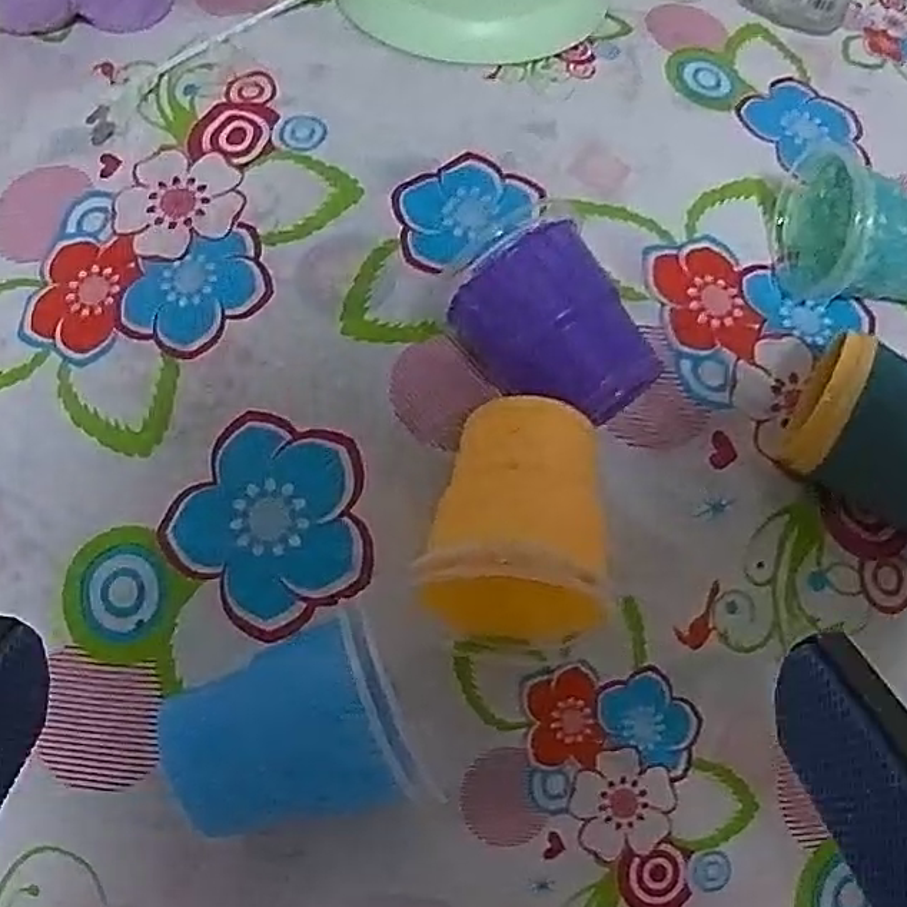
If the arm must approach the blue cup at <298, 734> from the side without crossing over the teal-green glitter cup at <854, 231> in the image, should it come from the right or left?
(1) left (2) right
1
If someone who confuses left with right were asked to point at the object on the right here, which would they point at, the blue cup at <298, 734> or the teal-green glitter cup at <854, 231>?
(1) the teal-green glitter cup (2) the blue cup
2
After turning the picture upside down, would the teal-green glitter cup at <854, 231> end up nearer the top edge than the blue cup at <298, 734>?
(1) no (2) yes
1
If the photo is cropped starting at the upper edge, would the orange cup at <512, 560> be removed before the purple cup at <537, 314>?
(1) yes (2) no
2
